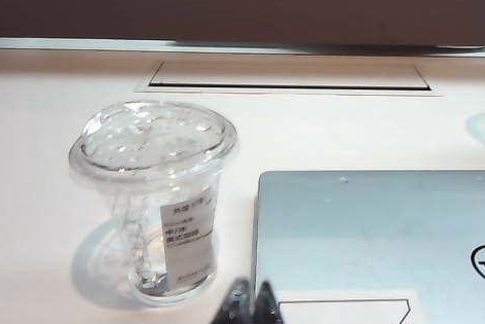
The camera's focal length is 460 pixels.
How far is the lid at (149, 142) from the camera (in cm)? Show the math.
Physical span ≈ 8.9 cm
Edges: (75, 142), (234, 142)
Span in pixels = 234 - 75 = 159 px
Depth = focal length × physical span / span in pixels = 460 × 8.9 / 159 = 25.7 cm
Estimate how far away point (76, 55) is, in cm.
70.3
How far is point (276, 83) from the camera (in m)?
0.631
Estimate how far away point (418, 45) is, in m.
0.742
